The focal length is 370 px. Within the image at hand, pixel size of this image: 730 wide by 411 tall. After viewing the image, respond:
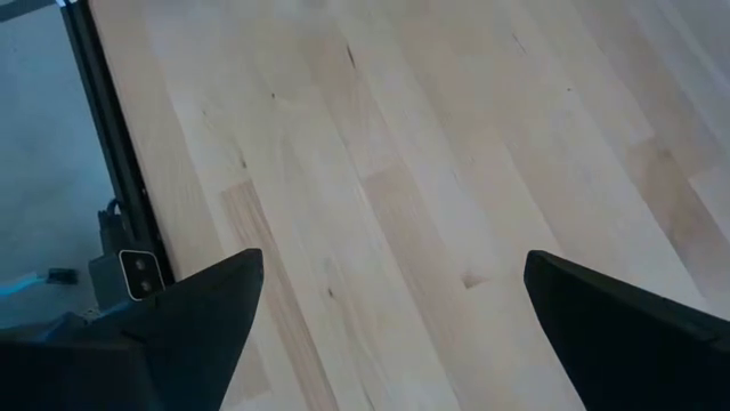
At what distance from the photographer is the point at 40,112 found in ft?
4.063

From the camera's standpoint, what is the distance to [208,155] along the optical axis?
356 mm

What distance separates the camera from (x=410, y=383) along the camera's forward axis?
310 mm

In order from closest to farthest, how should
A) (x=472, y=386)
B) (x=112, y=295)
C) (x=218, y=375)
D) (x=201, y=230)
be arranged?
(x=218, y=375)
(x=112, y=295)
(x=472, y=386)
(x=201, y=230)

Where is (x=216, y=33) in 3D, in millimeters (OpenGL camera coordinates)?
(-154, 177, -385)

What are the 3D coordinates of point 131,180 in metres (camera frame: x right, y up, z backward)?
(-0.220, 0.021, -0.349)

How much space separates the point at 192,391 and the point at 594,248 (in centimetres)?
35.6

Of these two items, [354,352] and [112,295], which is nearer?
[112,295]

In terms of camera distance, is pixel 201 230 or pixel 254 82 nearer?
pixel 201 230

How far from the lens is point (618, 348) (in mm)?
73

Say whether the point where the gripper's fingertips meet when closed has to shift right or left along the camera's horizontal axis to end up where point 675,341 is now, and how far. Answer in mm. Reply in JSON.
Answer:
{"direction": "right", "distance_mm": 42}

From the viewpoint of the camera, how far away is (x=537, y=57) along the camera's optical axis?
0.372 m

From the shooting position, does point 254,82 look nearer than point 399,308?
No

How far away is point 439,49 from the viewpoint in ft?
1.232

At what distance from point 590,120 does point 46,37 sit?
67.69 inches

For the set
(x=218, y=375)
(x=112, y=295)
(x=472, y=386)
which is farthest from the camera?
(x=472, y=386)

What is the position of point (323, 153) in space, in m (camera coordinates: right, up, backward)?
(-0.038, 0.047, -0.354)

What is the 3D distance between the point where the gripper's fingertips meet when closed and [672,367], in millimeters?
64

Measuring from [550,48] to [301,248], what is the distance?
319 millimetres

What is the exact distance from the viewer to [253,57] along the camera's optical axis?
1.239 ft

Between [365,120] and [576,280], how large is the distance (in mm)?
297

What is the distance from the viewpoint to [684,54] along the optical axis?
37.0 cm

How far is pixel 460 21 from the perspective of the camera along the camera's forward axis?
38.2cm

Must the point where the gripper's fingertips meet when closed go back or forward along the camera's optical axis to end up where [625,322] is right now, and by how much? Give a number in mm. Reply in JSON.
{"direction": "back", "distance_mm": 38}

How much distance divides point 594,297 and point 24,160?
162.2cm

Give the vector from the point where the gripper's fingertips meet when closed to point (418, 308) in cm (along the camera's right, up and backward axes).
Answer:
(3.7, -7.4, -21.3)

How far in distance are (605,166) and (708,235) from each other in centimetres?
10.7
